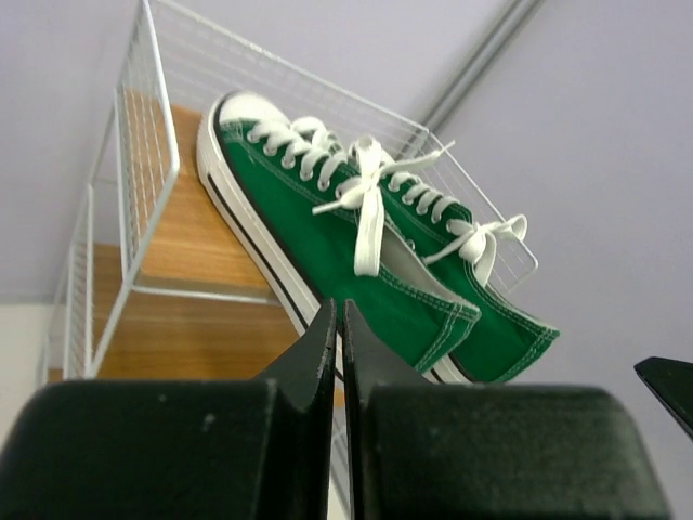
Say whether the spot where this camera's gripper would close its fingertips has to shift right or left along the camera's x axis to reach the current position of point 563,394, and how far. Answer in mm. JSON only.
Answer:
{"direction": "right", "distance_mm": 21}

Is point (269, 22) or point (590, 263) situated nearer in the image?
point (269, 22)

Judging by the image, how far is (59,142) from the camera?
45.4 cm

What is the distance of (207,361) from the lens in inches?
15.15

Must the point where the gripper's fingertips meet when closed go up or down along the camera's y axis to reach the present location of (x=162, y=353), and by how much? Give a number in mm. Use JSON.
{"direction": "down", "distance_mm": 61}

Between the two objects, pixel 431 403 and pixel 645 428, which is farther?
pixel 645 428

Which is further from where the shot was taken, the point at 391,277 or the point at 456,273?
the point at 456,273

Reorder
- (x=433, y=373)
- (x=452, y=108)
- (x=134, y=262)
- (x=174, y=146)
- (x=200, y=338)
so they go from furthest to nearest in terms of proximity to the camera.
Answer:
(x=452, y=108)
(x=200, y=338)
(x=433, y=373)
(x=134, y=262)
(x=174, y=146)

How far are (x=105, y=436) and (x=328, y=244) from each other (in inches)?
8.21

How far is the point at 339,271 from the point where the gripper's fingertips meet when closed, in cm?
8.1

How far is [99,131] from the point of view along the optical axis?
1.526 ft

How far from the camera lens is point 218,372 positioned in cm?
38.4

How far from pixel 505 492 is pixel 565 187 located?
1.869 feet

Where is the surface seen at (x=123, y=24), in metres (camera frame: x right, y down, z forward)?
(-0.214, -0.228, 0.402)

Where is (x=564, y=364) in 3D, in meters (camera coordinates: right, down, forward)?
(0.264, 0.124, 0.514)

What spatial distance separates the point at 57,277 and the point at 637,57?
0.781 meters

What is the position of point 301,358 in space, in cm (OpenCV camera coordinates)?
(-1.0, 2.1, 9.5)

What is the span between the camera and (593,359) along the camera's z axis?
489 millimetres

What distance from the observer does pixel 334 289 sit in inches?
8.87

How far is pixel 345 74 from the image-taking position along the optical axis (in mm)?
544

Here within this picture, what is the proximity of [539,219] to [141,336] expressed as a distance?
480mm

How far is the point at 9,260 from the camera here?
531 mm

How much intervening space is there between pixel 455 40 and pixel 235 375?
510 millimetres

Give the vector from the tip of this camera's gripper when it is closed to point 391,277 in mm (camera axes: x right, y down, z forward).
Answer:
(26, -10, 75)

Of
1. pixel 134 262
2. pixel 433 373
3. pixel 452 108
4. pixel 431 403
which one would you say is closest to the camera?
pixel 431 403

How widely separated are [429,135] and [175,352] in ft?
1.609

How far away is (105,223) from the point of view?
55.5cm
